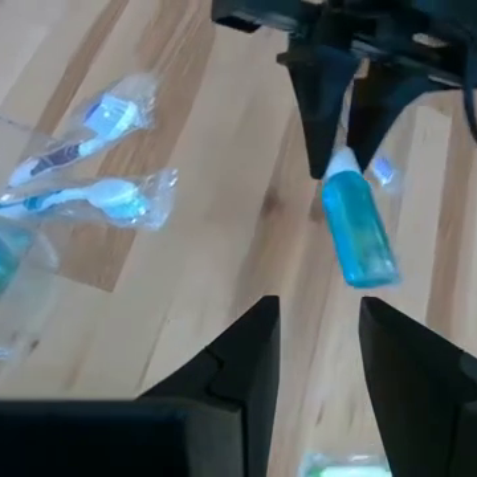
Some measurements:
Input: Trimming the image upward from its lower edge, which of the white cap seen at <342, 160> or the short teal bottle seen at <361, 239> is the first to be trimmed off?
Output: the short teal bottle
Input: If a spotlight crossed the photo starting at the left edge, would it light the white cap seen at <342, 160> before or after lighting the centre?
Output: after
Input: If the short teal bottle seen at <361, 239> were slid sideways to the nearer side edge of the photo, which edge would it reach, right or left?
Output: right
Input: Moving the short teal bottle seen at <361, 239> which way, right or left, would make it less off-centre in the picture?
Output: left
